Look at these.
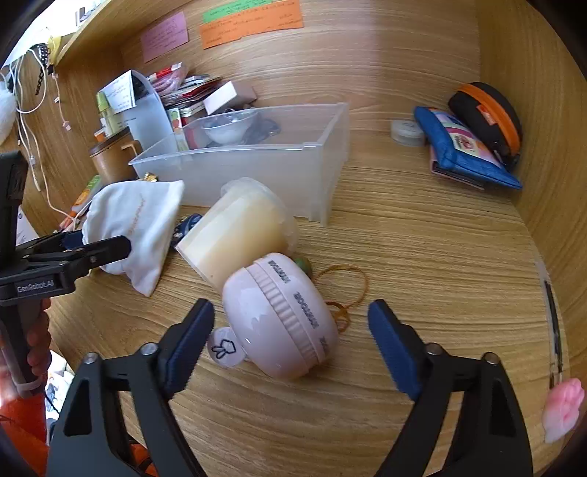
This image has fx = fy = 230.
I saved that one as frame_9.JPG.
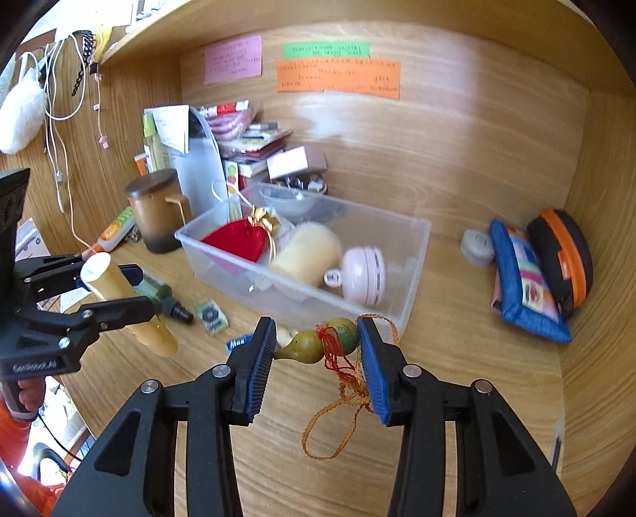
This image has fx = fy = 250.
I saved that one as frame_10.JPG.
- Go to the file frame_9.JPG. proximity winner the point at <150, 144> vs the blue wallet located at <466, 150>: the blue wallet located at <466, 150>
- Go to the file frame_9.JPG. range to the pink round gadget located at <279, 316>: 9 centimetres
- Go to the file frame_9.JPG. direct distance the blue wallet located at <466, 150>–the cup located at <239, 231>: 25 centimetres
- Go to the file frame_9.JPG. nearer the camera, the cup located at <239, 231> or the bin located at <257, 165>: the cup
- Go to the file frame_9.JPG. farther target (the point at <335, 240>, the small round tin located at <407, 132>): the small round tin located at <407, 132>
